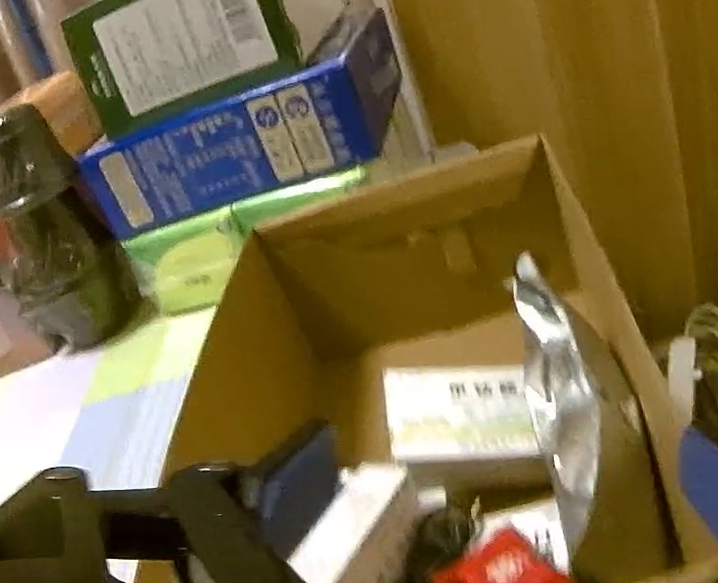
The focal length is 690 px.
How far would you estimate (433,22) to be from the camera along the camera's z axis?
2.334 ft

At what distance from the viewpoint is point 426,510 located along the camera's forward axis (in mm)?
321

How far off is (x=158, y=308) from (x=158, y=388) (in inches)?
5.55

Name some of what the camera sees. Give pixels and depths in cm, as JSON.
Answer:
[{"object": "red packet", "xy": [507, 571], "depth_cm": 26.7}, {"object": "box", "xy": [419, 226], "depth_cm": 45.8}, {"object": "foil pouch", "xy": [568, 394], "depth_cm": 31.0}]

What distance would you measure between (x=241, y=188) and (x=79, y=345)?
0.26 metres

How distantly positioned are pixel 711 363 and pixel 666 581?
2.239ft

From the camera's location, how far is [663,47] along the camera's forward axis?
0.73 m

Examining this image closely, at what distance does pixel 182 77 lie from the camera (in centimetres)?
55.3

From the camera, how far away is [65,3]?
1.42 metres

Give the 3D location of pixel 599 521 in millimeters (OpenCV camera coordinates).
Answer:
(87, 88, 242)

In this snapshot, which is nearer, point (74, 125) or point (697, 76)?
point (74, 125)

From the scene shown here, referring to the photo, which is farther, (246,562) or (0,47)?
(0,47)

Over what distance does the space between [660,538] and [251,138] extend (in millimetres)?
446

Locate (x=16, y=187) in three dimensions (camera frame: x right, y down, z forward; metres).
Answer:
(-0.324, -0.091, 0.592)

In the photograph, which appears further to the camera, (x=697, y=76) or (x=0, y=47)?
(x=0, y=47)

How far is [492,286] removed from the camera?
482 millimetres

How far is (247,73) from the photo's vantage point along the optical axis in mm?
546

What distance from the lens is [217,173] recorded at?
0.59 metres
